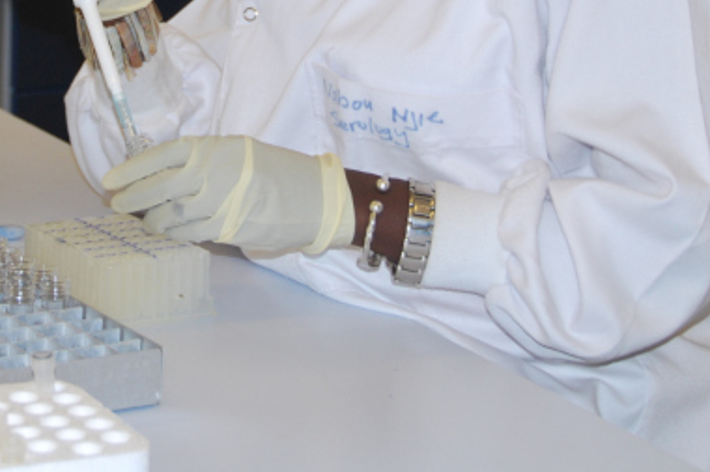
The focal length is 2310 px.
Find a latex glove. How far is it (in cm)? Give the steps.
Pixel: (238, 194)
Edges: (103, 178), (354, 208)
Apparent size = √((354 − 103)² + (208 − 178)²) = 253 px
Physical size ≈ 18.0 cm
Distance from the camera = focal length × physical size / apparent size = 2310 × 18.0 / 253 = 164.3 cm
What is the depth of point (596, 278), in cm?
160.8
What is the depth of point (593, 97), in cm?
164.8
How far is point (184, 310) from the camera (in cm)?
161.9
